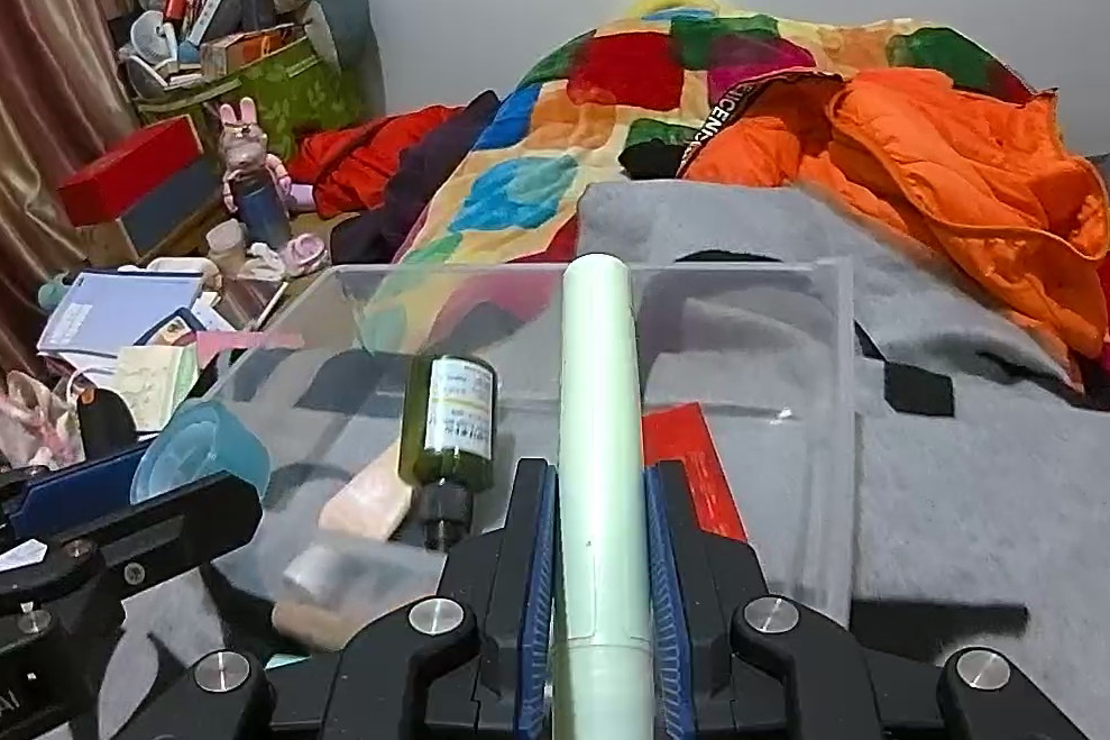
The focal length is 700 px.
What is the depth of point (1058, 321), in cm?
40.9
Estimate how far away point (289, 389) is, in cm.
31.3
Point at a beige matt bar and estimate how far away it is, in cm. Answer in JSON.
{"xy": [369, 505], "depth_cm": 28.0}
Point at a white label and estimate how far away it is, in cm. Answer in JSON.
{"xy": [448, 432], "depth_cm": 26.7}
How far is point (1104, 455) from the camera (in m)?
0.244
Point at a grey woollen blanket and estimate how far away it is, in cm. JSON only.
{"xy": [1031, 533], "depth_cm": 21.5}
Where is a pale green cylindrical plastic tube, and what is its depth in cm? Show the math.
Location: (602, 500)
Endpoints: (559, 519), (645, 519)
Size in the image = 645 - 559 = 86 px
Physical size ≈ 1.4 cm
Depth = focal length · physical size / size in the image = 700 · 1.4 / 86 = 11.4 cm
